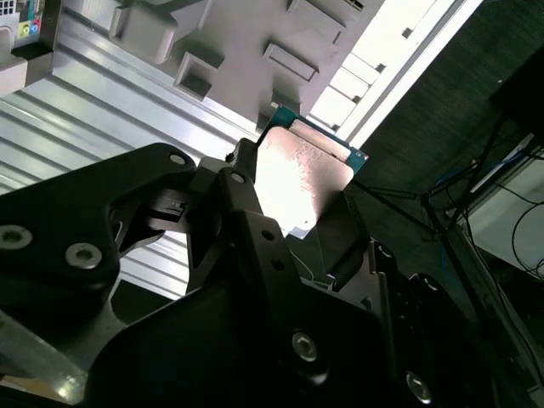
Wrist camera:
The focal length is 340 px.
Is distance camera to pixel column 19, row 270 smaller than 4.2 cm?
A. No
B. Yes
A

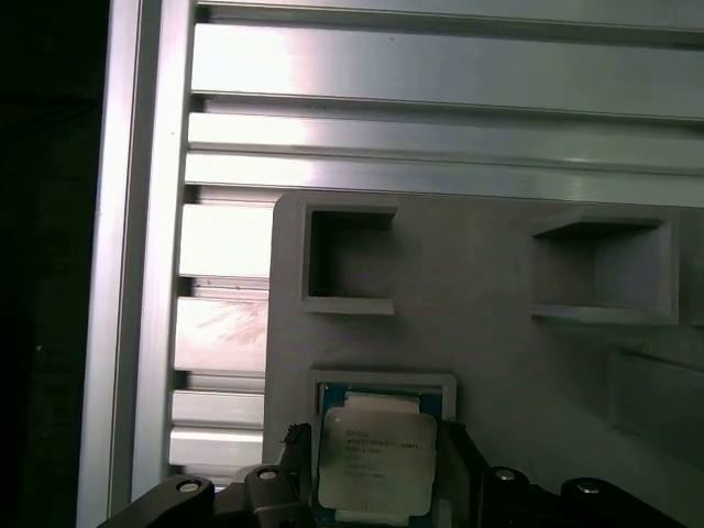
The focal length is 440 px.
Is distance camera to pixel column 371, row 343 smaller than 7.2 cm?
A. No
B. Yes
A

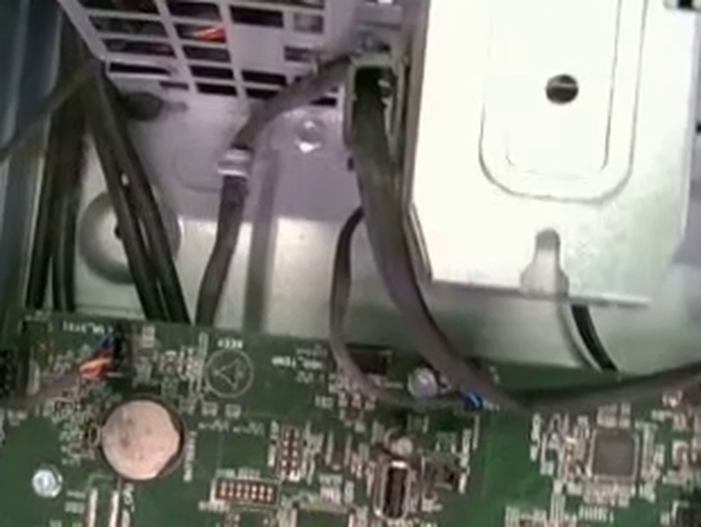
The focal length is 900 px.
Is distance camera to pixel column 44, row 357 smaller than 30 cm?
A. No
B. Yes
B

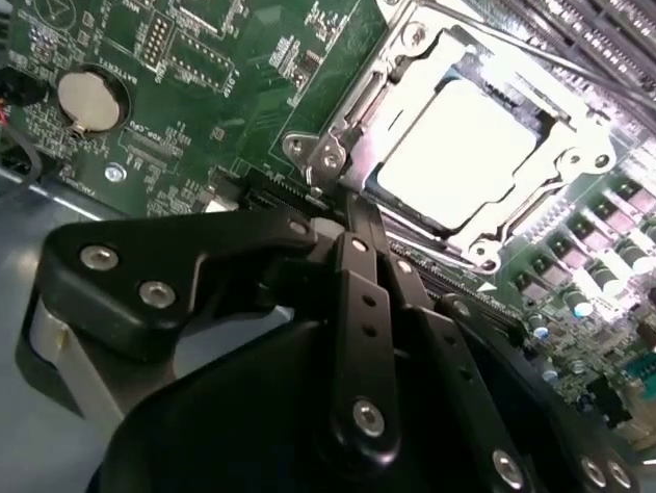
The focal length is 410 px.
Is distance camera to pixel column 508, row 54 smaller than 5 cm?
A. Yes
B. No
B

